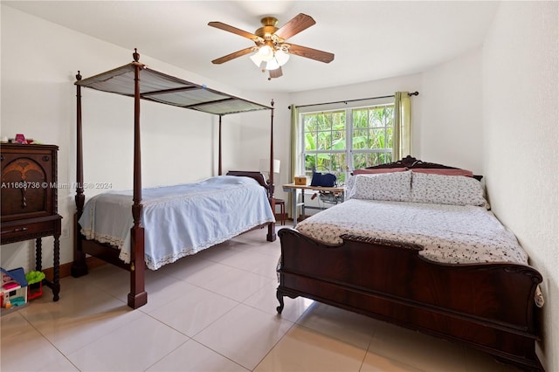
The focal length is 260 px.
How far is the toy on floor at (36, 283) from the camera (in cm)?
223.0
